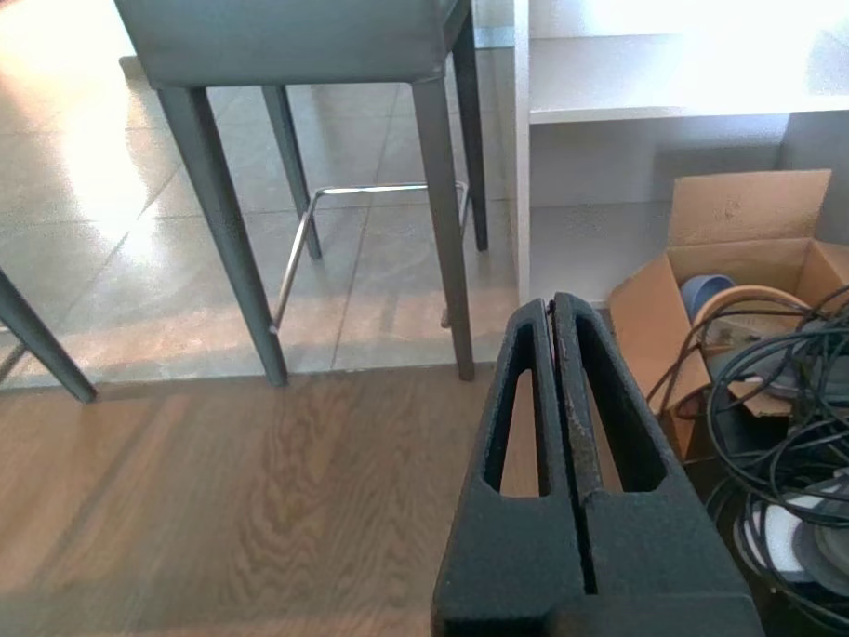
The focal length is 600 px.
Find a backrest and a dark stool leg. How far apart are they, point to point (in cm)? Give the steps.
Backrest: at (212, 43), depth ≈ 70.4 cm
Dark stool leg: at (183, 100), depth ≈ 75.6 cm
Gap across the image ≈ 7.8 cm
Depth gap = 75.6 - 70.4 = 5.2 cm
Straight-line distance = √(gap across the image² + depth gap²) = √(7.8² + 5.2²) = 9.4 cm
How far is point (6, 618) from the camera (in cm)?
78.1
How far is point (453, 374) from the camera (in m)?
1.078
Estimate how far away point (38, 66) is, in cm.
240.7
